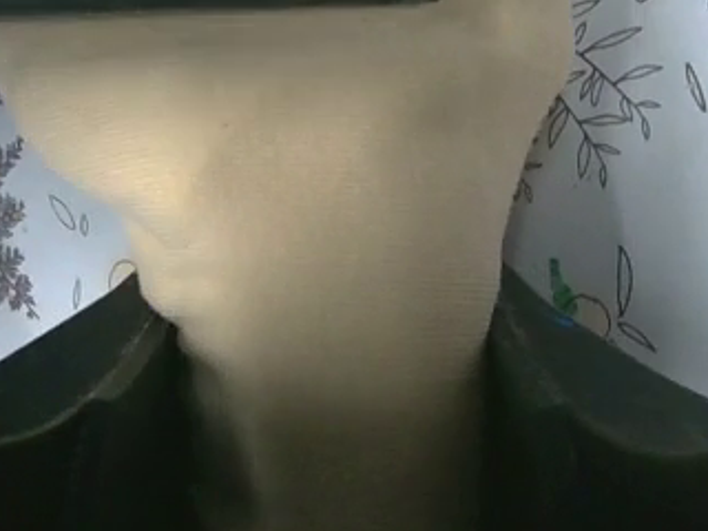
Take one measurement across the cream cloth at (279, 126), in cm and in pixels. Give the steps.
Physical size ≈ 5.7 cm
Endpoints: (17, 115), (530, 137)
Size in the image = √((530 − 17)² + (137 − 115)²) = 513 px
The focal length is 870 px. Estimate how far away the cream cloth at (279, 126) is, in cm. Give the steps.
Distance from the camera = focal length × physical size ÷ size in the image = 870 × 5.7 ÷ 513 = 9.7 cm
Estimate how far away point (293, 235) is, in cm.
9.0
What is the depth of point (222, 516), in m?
0.10
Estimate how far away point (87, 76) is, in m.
0.09
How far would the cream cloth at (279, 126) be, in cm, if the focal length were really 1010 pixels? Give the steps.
Distance from the camera = focal length × physical size ÷ size in the image = 1010 × 5.7 ÷ 513 = 11.2 cm
